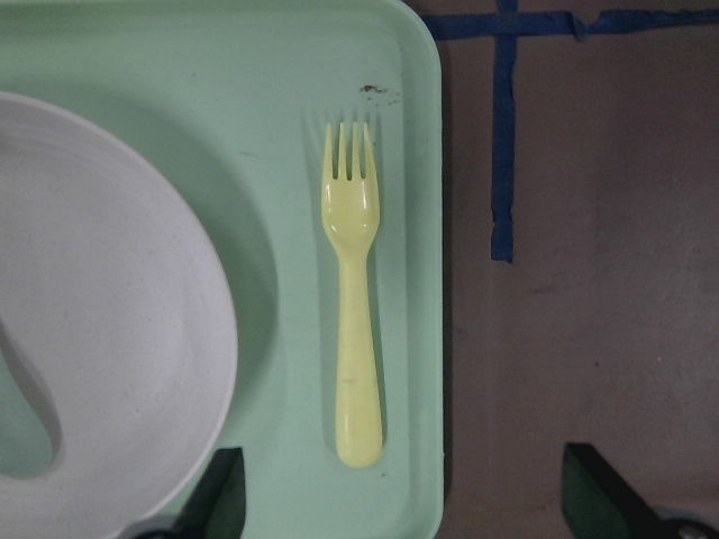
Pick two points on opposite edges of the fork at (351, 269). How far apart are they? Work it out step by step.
Real span ≈ 16.2 cm
Endpoints: (348, 121), (355, 467)
Span in pixels = sqrt((355 - 348)^2 + (467 - 121)^2) = 346 px
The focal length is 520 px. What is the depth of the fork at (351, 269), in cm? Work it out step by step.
Distance from the camera = focal length * real span / span in pixels = 520 * 16.2 / 346 = 24.3 cm
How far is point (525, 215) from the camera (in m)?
0.238
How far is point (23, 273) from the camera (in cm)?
22.6
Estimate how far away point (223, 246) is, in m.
0.233
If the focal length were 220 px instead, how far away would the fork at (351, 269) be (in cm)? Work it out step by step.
Distance from the camera = focal length * real span / span in pixels = 220 * 16.2 / 346 = 10.3 cm
